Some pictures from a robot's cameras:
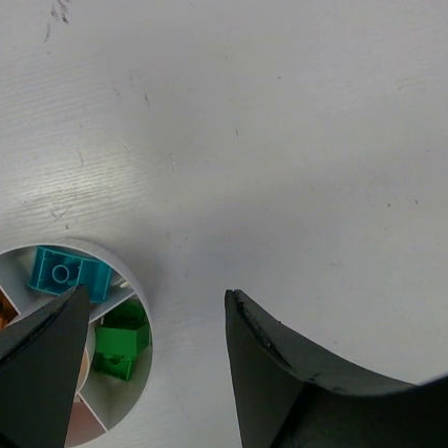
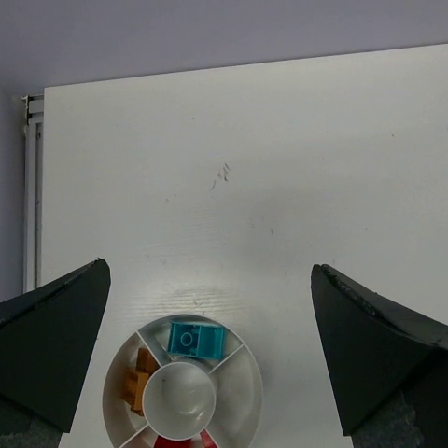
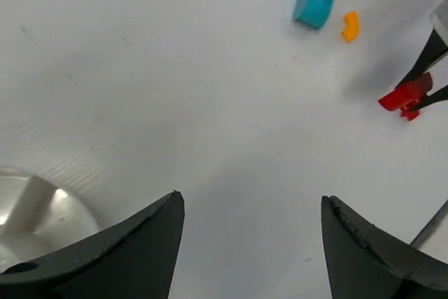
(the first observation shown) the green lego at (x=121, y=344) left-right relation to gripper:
left
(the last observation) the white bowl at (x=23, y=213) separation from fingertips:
7.6 inches
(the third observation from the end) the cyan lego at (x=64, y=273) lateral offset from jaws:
left by 3.0 inches
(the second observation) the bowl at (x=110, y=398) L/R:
left
